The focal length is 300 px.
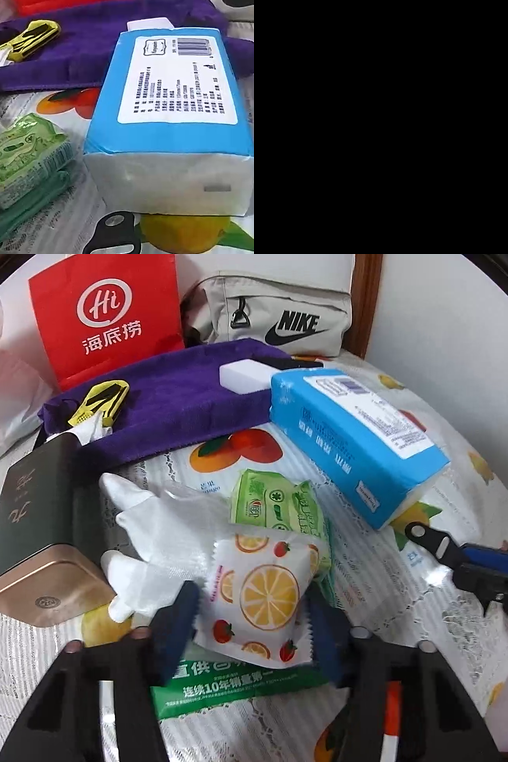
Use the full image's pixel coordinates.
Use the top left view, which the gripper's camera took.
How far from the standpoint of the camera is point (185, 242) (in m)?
0.16

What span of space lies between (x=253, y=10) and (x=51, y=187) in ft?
1.28

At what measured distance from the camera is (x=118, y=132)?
6.04 inches

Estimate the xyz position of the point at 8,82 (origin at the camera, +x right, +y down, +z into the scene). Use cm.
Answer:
(-13.2, -5.7, 31.7)

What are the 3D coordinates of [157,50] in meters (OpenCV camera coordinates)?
(0.023, -0.059, 0.218)

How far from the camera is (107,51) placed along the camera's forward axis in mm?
286

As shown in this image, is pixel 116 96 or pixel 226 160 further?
pixel 116 96

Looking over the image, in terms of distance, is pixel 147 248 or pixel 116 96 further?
pixel 116 96

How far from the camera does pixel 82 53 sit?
11.46 inches

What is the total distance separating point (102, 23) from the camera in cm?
45.5

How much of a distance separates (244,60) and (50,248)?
243mm

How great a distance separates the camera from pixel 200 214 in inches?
6.65

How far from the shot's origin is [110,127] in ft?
0.52

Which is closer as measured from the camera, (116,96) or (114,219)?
(114,219)

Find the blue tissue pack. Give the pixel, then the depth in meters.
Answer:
(176, 108), 0.161 meters

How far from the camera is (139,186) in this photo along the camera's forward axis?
6.25 inches

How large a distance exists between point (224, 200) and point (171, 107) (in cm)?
5.9

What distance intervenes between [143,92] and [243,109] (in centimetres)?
5.9
